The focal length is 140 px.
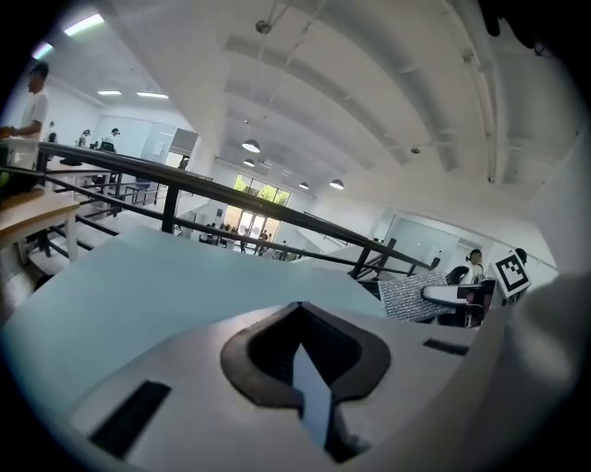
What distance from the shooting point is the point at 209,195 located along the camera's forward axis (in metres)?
0.612

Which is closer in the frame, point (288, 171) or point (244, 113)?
point (244, 113)

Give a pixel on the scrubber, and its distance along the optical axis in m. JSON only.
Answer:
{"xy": [411, 296], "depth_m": 0.192}

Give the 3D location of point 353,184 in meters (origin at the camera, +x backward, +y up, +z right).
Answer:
(-5.616, 2.142, 2.422)

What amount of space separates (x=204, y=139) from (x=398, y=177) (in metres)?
6.883

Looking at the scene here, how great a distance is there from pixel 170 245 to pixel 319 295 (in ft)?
2.094

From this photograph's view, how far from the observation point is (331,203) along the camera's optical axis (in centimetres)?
677.4

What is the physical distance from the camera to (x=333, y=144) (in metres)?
4.275

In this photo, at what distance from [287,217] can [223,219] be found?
720.9cm

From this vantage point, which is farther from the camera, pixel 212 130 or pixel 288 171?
pixel 288 171

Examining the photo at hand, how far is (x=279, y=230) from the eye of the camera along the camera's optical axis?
7483 millimetres

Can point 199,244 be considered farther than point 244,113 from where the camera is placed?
No

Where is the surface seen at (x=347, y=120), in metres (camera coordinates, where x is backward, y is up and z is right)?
(-3.053, 3.118, 1.374)

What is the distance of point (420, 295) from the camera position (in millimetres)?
184

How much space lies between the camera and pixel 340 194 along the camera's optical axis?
6.215m

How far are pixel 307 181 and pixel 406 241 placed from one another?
565.7cm

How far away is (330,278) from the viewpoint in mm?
764

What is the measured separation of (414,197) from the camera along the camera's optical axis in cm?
345.7
